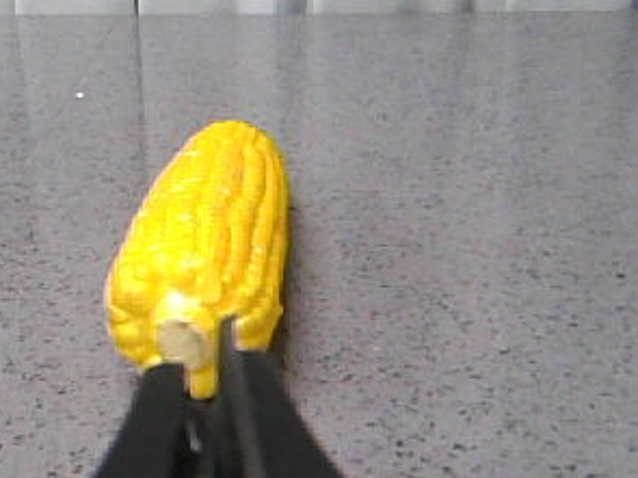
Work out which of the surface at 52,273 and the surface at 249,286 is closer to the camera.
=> the surface at 249,286
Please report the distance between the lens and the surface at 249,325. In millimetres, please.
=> approximately 294 mm
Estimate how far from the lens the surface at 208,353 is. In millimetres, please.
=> approximately 290 mm
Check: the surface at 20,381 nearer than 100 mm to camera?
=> no
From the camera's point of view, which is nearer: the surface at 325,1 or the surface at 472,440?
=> the surface at 472,440
